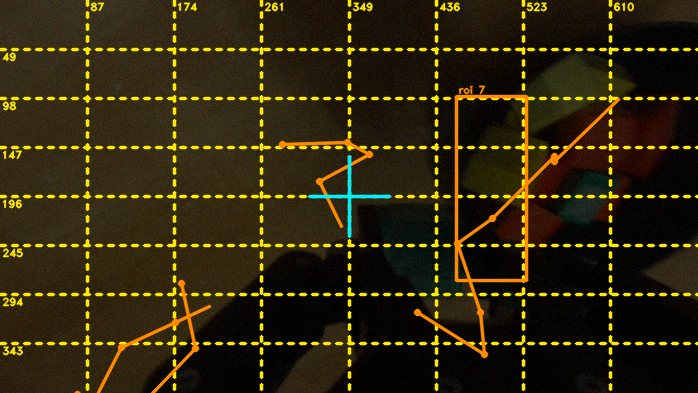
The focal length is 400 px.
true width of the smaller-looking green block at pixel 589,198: 1 inch
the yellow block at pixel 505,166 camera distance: 9 inches
